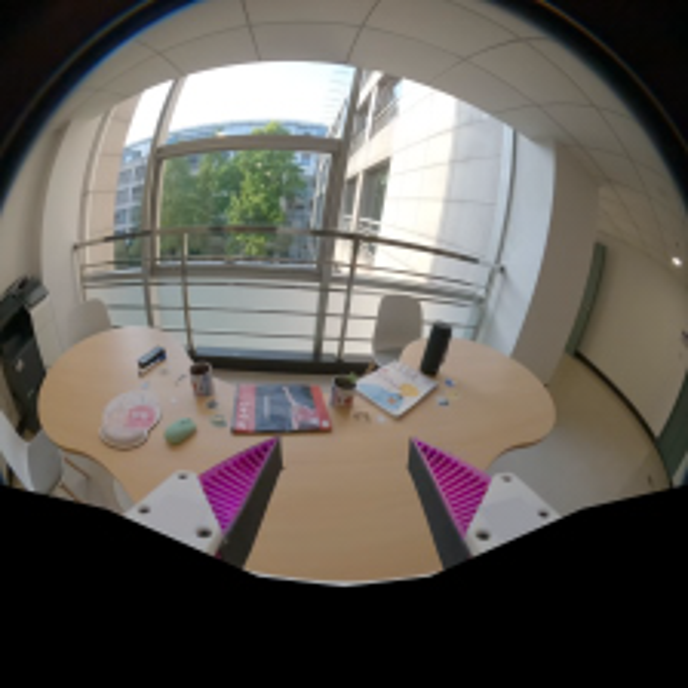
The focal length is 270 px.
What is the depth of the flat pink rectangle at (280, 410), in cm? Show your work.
Physical size: about 27.5 cm
Endpoints: (234, 410), (327, 410)
Size in pixels = 327 - 234 = 93 px
Distance = focal length * physical size / size in pixels = 270 * 27.5 / 93 = 79.8 cm
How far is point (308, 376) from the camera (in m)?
2.247
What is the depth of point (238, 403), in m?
0.742
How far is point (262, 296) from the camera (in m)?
2.011
